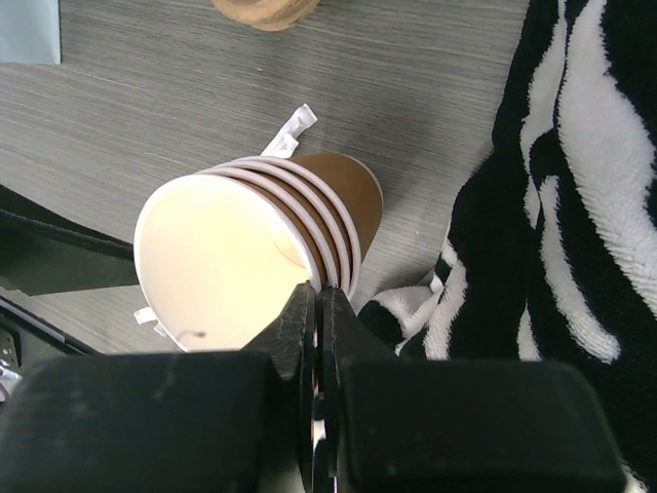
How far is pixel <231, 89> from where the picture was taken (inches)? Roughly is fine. 12
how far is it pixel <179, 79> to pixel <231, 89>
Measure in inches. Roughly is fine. 2
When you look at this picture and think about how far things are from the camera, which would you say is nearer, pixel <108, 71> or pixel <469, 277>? pixel <469, 277>
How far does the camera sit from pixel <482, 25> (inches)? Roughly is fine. 9
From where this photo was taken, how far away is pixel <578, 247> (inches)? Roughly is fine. 5
